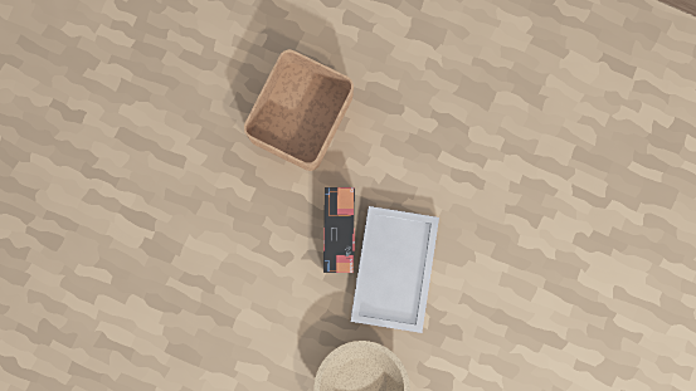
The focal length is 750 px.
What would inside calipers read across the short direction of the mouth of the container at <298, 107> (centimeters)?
6.7
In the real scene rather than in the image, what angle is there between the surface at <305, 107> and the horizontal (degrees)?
0
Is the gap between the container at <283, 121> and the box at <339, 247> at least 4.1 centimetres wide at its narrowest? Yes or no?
No
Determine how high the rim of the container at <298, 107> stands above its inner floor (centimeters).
3.7
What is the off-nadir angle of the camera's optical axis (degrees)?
5
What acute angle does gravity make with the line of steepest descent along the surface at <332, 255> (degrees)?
90
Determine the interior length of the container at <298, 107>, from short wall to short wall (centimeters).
8.2
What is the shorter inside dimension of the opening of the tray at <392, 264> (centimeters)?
5.1
